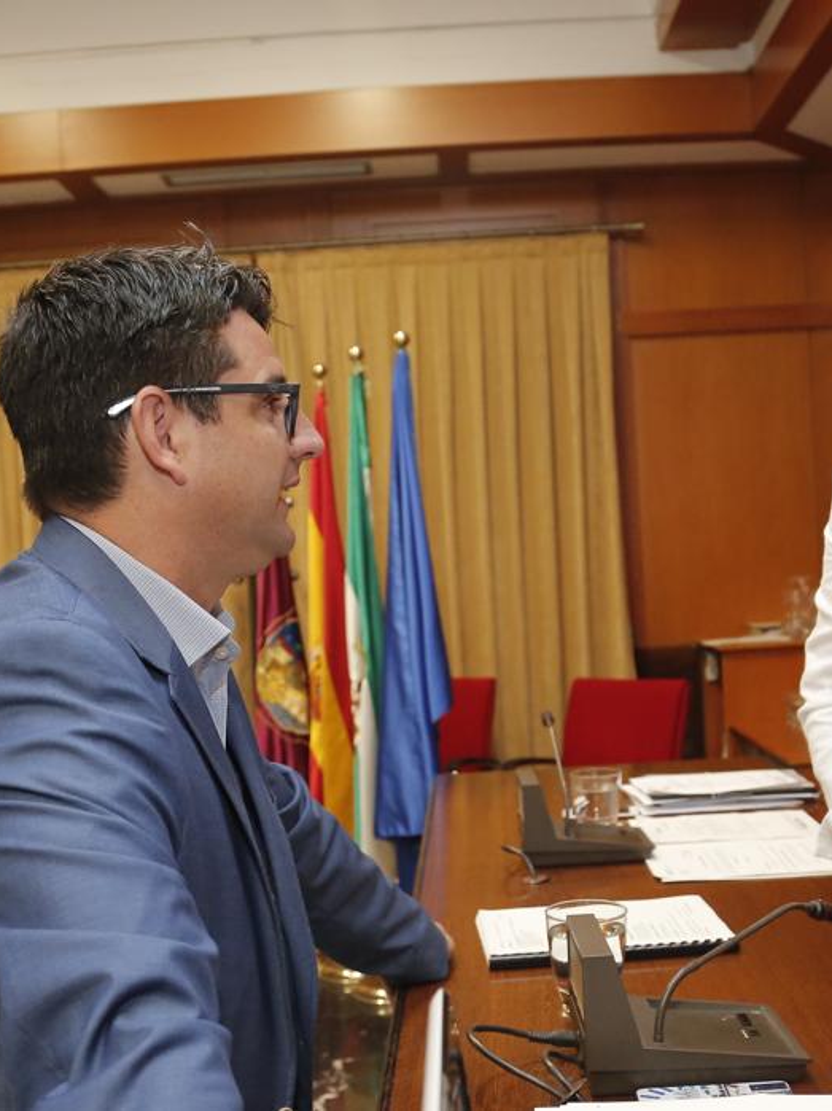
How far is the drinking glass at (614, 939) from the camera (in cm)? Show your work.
Endpoints: (545, 935), (627, 935)
Real size: about 8.5 cm
Apparent size = 627 - 545 = 82 px
Focal length: about 1300 px
Distance from the camera = focal length * real size / apparent size = 1300 * 8.5 / 82 = 134.8 cm
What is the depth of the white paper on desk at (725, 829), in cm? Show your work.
Endpoints: (643, 831), (819, 823)
Real size: about 30.1 cm
Apparent size = sqrt((819 - 643)^2 + (831 - 823)^2) = 176 px
Distance from the camera = focal length * real size / apparent size = 1300 * 30.1 / 176 = 222.3 cm
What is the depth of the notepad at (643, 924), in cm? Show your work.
Endpoints: (478, 940), (726, 922)
Real size: about 30.3 cm
Apparent size = sqrt((726 - 478)^2 + (940 - 922)^2) = 249 px
Distance from the camera = focal length * real size / apparent size = 1300 * 30.3 / 249 = 158.2 cm
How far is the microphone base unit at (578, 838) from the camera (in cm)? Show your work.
Endpoints: (518, 777), (652, 851)
Real size: about 23.6 cm
Apparent size = sqrt((652 - 518)^2 + (851 - 777)^2) = 153 px
Distance from the camera = focal length * real size / apparent size = 1300 * 23.6 / 153 = 200.5 cm
